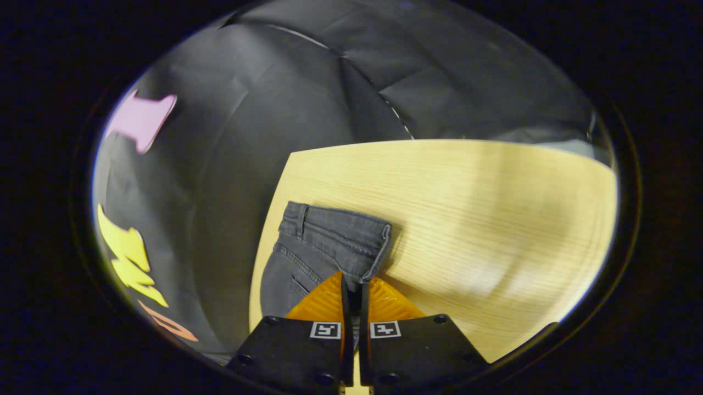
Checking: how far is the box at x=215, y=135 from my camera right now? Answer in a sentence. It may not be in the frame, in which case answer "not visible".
not visible
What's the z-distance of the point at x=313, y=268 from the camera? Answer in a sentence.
The depth is 156 mm.
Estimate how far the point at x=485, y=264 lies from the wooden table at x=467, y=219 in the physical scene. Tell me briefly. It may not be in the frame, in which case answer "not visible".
About 37 mm apart.
